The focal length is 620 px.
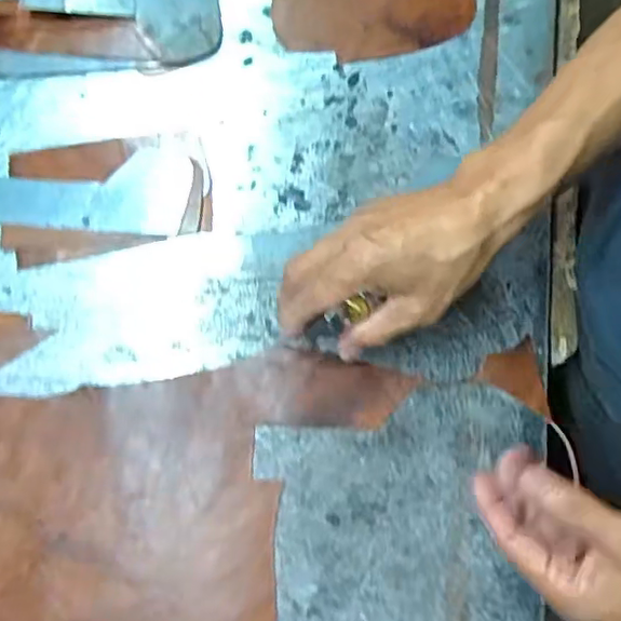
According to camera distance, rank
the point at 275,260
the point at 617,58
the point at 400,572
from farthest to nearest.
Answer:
the point at 275,260, the point at 400,572, the point at 617,58

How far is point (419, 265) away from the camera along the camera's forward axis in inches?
13.33

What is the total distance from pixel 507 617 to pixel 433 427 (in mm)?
124

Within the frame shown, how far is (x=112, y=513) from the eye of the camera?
40.4 centimetres

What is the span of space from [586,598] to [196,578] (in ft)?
0.749

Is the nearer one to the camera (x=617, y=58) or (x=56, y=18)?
(x=617, y=58)

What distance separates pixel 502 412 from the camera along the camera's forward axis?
0.415m

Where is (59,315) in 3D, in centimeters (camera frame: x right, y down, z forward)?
(-17.5, 0.4, 43.5)

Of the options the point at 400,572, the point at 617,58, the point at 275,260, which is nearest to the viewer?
the point at 617,58

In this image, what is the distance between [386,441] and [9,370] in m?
0.261

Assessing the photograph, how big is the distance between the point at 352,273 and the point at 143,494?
7.97 inches

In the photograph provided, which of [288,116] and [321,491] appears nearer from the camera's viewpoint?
[321,491]

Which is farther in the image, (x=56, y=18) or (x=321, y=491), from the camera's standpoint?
(x=56, y=18)

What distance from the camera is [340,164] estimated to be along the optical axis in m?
0.455

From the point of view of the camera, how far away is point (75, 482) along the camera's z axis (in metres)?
0.409

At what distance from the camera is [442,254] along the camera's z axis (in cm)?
33.7

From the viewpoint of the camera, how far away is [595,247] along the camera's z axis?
39.1 centimetres

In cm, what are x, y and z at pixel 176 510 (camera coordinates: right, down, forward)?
(-8.7, 12.9, 40.4)

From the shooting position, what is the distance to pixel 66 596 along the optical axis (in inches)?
15.47

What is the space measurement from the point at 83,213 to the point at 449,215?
0.261m

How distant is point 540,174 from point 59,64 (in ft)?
1.191

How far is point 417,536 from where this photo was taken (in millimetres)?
402

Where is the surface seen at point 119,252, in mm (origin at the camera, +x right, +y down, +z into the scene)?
(-136, -42, 443)
